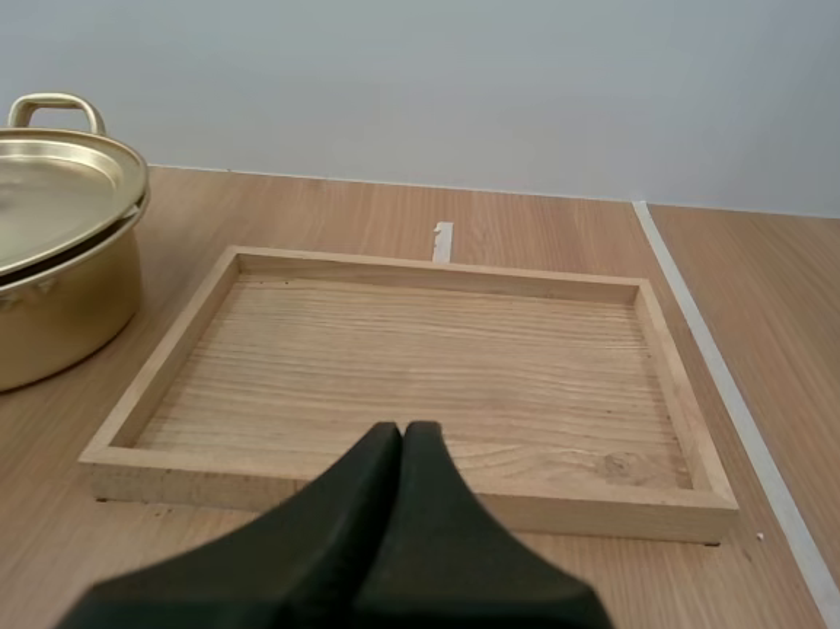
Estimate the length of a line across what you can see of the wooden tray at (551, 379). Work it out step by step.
True size: about 25.9 cm
Opposite edges: (141, 370), (700, 414)
Apparent size = sqrt((700 - 141)^2 + (414 - 370)^2) = 561 px
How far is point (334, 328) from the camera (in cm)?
31.3
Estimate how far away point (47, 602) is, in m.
0.198
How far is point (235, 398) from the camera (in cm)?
26.8
